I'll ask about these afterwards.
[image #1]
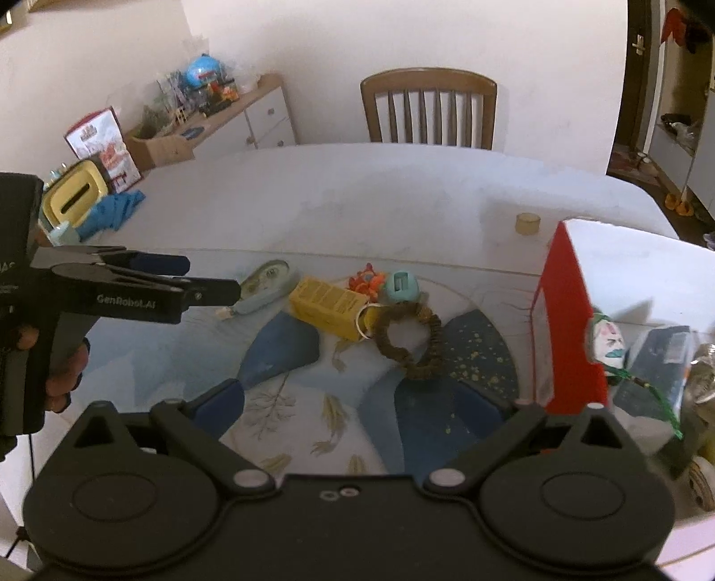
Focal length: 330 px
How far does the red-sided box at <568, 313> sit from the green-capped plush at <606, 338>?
65 millimetres
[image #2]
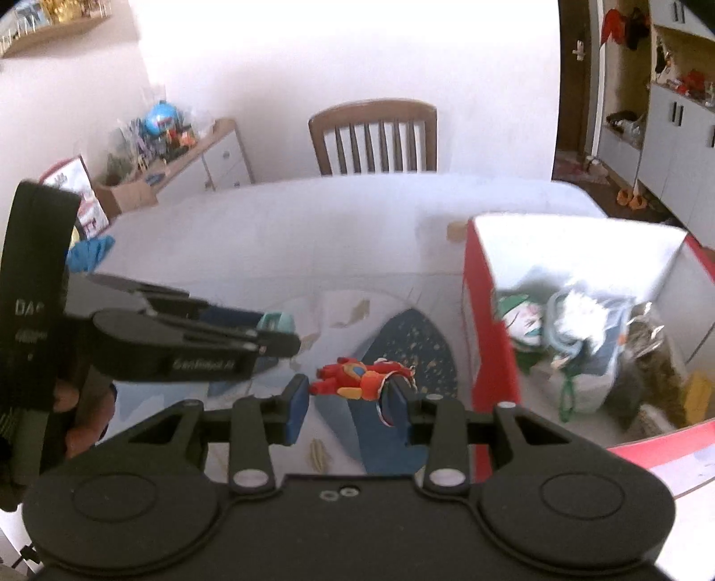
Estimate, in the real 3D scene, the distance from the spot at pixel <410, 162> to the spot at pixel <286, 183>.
690 millimetres
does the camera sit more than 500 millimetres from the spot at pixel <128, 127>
Yes
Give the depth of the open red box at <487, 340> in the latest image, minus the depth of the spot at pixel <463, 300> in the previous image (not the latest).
-87 millimetres
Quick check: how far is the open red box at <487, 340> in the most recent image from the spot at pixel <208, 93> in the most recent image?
1383 millimetres
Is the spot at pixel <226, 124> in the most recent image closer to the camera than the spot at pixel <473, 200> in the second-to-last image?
No
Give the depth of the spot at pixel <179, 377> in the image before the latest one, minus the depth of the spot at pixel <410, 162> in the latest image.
-857 millimetres
